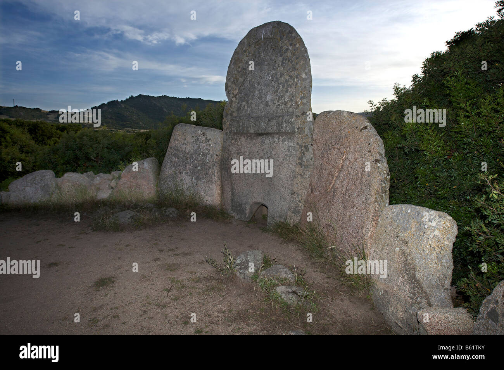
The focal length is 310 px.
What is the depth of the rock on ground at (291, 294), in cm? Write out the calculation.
Opposite edges: (276, 292), (306, 292)
Actual size ≈ 35.8 cm
Apparent size = 306 - 276 = 30 px
Depth = focal length · actual size / apparent size = 310 · 35.8 / 30 = 369.9 cm
